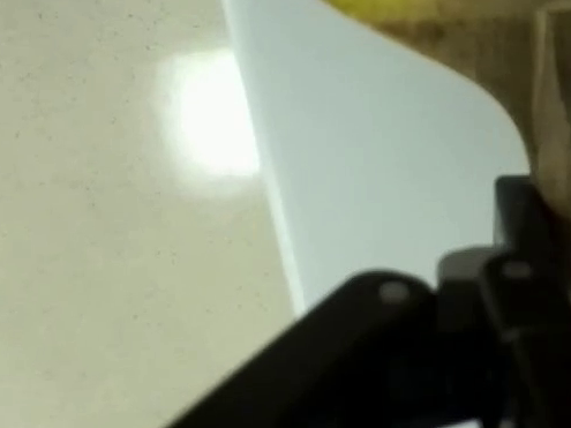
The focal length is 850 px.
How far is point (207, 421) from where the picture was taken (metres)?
0.099 metres.
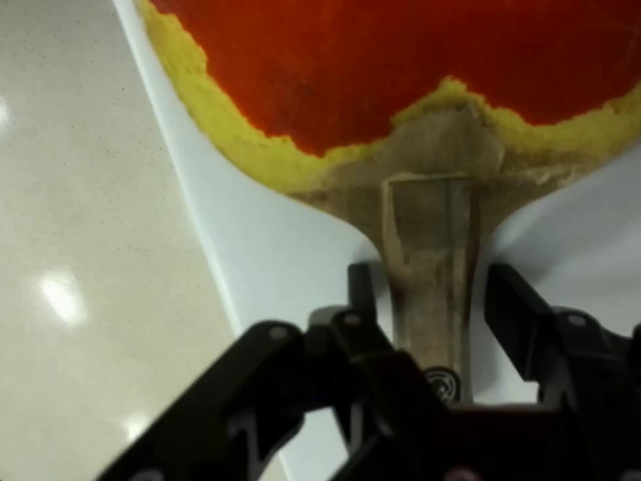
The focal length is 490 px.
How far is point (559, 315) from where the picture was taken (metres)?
0.125 metres.
